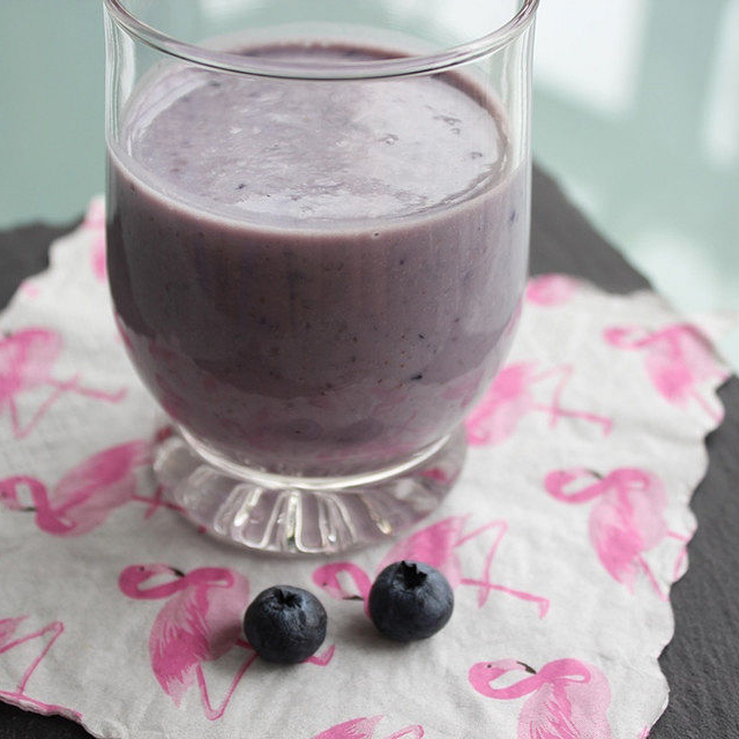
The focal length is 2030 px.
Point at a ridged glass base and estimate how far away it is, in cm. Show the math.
Location: (306, 499)
Opposite edges: (170, 497), (447, 492)
Span in pixels = √((447 − 170)² + (497 − 492)²) = 277 px
Physical span ≈ 5.7 cm
Distance = focal length × physical span / span in pixels = 2030 × 5.7 / 277 = 41.8 cm
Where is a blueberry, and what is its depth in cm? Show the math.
Location: (410, 601)
Opposite edges: (368, 610), (452, 591)
Span in pixels = √((452 − 368)² + (610 − 591)²) = 86 px
Physical span ≈ 1.6 cm
Distance = focal length × physical span / span in pixels = 2030 × 1.6 / 86 = 37.8 cm
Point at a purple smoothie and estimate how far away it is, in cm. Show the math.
Location: (315, 260)
Opposite edges: (111, 180), (509, 336)
Span in pixels = √((509 − 111)² + (336 − 180)²) = 427 px
Physical span ≈ 7.9 cm
Distance = focal length × physical span / span in pixels = 2030 × 7.9 / 427 = 37.6 cm
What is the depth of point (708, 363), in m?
0.463
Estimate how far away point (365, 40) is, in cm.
41.4
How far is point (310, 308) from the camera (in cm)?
36.9
